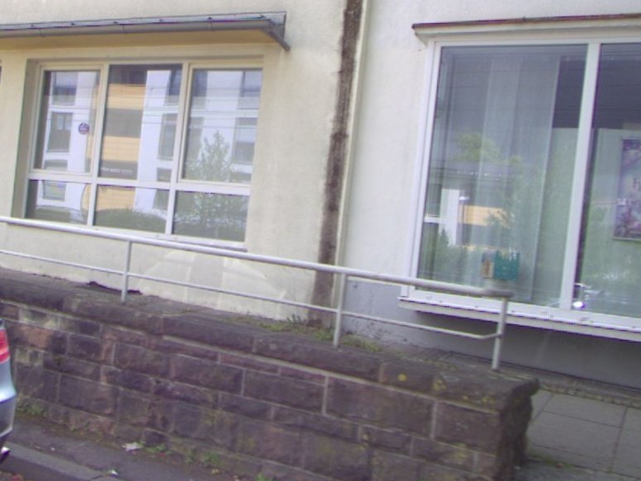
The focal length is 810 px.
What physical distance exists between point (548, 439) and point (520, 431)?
1.03m

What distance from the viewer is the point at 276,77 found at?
8.59 metres

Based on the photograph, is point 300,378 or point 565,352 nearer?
point 300,378

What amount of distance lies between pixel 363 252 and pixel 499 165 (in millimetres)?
1505

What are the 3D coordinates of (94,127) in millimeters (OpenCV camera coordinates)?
(-2739, -1324, 9601)

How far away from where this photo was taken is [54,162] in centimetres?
990

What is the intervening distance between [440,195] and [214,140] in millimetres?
2640

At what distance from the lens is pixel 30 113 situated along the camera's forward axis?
9.98 m

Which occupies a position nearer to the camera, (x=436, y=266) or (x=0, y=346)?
(x=0, y=346)

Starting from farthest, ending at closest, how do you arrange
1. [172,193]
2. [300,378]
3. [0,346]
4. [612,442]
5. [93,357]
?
1. [172,193]
2. [612,442]
3. [93,357]
4. [300,378]
5. [0,346]

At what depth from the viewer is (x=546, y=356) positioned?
7641 millimetres

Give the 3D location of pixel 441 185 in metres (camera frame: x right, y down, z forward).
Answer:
(1.12, -0.51, 8.10)

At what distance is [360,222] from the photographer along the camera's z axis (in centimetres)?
834

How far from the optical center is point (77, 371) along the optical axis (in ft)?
16.9

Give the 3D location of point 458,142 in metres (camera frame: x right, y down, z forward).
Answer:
(1.27, -0.89, 8.05)

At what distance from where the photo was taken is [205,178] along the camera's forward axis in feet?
29.9

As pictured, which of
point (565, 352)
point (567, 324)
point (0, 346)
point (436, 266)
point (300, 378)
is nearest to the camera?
point (0, 346)

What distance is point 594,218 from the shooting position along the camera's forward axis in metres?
7.55

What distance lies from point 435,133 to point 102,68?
4335 millimetres

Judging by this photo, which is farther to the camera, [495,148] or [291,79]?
[291,79]

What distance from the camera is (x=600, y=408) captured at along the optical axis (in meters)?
6.50

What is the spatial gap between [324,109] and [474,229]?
1871 millimetres

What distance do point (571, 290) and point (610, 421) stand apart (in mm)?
1285
